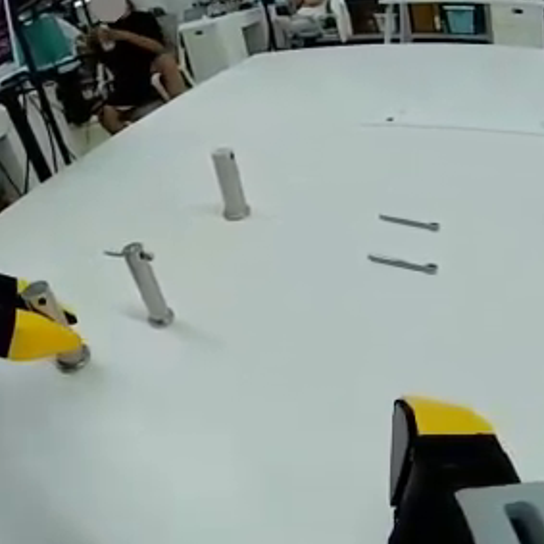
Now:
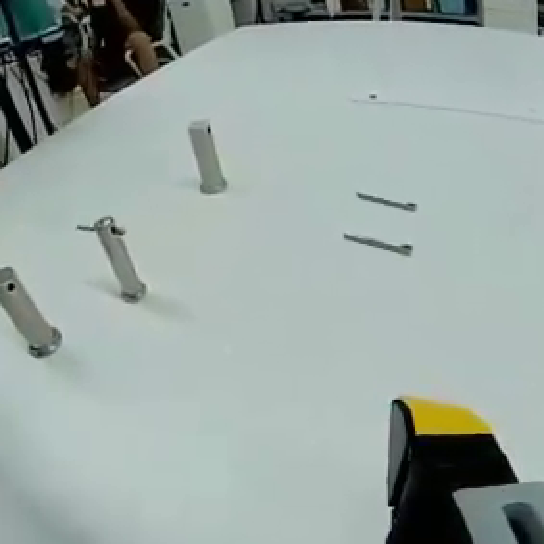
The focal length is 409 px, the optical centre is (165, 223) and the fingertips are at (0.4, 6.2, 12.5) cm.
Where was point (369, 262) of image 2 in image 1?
[393, 282]
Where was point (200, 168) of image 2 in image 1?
[224, 194]
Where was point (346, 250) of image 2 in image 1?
[371, 271]
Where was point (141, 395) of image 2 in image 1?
[170, 415]
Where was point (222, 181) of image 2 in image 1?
[245, 207]
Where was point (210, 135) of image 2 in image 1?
[233, 162]
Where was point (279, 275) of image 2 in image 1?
[306, 298]
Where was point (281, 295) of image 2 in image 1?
[308, 316]
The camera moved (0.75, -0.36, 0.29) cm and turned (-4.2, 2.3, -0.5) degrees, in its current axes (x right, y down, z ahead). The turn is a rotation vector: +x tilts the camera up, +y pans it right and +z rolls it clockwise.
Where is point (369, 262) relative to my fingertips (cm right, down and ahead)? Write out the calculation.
Same point in image 1: (393, 282)
Lens distortion: too large to triangulate
Depth by eye ≈ 24.5 cm
Right of the camera ≈ 13.5 cm
Down from the camera ≈ 2.5 cm
From the fingertips = (right, down, depth) − fingertips = (13.5, 2.5, 24.5) − (0.4, 6.2, 12.5) = (13.1, -3.7, 12.0) cm
Would the fingertips close on that exact spot? no
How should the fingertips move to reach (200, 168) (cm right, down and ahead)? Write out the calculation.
Same point in image 1: (224, 194)
Lens distortion: small
Without the rotation = (224, 194) rotated by (4.2, -2.3, 0.5) degrees = (208, 164)
Parallax in x = 208 − 200 = 8 px, too small to triangulate
Depth by eye ≈ 35.8 cm
Right of the camera = (x − centre x) × depth / focal length = (200 − 165) × 35.8 / 409 = 3.1 cm
Down from the camera = (y − centre y) × depth / focal length = (168 − 223) × 35.8 / 409 = -4.8 cm
From the fingertips = (right, down, depth) − fingertips = (3.1, -4.8, 35.8) − (0.4, 6.2, 12.5) = (2.7, -11.0, 23.3) cm
Would the fingertips close on that exact spot? no
